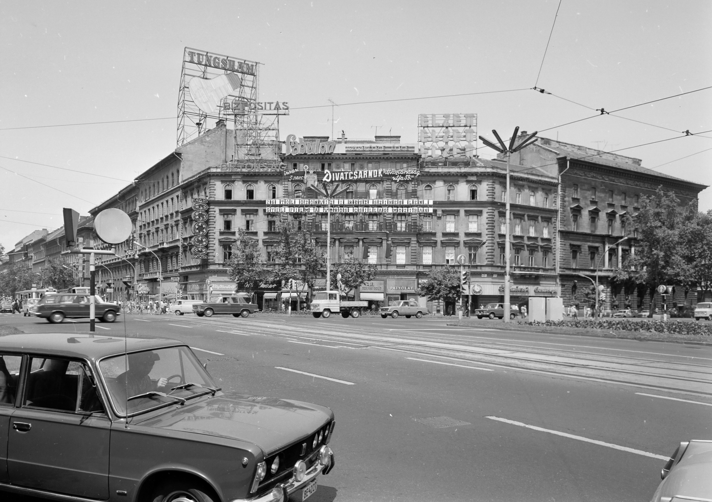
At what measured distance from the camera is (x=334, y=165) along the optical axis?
6078cm

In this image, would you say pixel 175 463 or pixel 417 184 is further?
pixel 417 184

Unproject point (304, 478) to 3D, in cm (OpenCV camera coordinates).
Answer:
(-35, 156, 412)

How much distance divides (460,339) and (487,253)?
41.8 metres

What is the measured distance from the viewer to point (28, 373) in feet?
14.6

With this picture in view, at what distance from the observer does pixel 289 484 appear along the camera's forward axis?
396cm

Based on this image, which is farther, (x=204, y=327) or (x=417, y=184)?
(x=417, y=184)

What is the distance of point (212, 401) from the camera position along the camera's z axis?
15.5 ft

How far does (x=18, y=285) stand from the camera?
69.7 metres

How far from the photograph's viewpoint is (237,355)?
14359 millimetres

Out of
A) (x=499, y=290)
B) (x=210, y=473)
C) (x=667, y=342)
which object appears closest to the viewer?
(x=210, y=473)

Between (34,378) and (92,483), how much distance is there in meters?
0.96

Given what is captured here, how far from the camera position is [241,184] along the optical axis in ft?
204

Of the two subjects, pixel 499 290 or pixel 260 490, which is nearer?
pixel 260 490

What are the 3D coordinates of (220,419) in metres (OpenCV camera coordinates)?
(-0.94, 1.17, 4.18)

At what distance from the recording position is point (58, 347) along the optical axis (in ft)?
14.6

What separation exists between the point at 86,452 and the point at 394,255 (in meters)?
56.7

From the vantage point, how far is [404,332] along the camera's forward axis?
23.4 m

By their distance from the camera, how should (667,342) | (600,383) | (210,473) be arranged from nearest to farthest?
1. (210,473)
2. (600,383)
3. (667,342)

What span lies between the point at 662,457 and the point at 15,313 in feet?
209

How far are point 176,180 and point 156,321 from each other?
41226 mm

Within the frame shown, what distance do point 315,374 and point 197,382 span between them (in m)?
6.41

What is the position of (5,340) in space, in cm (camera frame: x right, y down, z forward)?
(-273, 70, 468)
